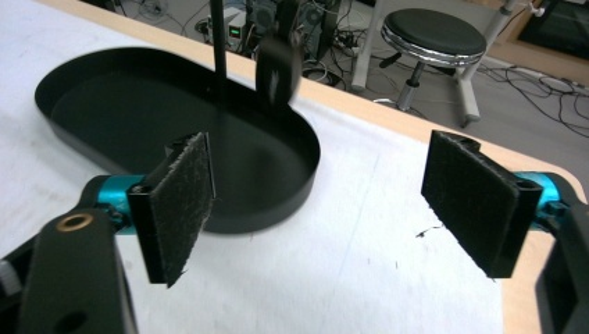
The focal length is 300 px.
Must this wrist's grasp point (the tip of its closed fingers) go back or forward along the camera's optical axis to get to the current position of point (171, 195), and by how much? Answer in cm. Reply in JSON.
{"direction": "back", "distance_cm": 3.3}

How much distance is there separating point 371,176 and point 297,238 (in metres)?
0.106

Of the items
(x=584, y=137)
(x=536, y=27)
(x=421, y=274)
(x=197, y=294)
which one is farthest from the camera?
(x=536, y=27)

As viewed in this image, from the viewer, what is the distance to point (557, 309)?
65 millimetres

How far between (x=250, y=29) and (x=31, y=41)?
1.253 metres

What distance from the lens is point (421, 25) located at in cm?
92.7

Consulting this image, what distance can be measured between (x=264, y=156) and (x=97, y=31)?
1.134ft

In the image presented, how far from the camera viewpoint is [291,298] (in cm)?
21.3

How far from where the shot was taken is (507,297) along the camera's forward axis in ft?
0.760

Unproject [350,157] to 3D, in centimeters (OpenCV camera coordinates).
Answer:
(5.9, -0.9, 31.7)

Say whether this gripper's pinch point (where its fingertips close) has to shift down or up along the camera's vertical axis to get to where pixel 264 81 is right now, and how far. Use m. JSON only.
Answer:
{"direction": "up", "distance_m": 0.082}

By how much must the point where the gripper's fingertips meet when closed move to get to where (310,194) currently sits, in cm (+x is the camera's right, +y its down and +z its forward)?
(0.6, 1.9, 16.6)

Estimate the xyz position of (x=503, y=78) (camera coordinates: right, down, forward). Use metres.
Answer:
(1.321, -0.555, 1.889)

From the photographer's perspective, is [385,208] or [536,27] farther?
[536,27]

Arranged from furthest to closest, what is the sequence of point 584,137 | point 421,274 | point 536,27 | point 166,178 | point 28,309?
1. point 536,27
2. point 584,137
3. point 421,274
4. point 166,178
5. point 28,309

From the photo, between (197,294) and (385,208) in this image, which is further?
(385,208)

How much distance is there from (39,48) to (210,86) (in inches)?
9.56

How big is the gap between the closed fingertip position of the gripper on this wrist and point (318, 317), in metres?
0.135

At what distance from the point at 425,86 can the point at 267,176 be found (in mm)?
1687

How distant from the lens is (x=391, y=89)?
5.394ft

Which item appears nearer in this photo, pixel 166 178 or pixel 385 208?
pixel 166 178

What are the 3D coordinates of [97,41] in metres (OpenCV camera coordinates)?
(-0.273, -0.175, 0.417)

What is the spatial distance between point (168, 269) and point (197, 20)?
213.5cm

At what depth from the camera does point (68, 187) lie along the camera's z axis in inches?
9.94

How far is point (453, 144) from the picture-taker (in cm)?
9.6

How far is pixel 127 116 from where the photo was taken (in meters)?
0.317

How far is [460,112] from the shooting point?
5.154ft
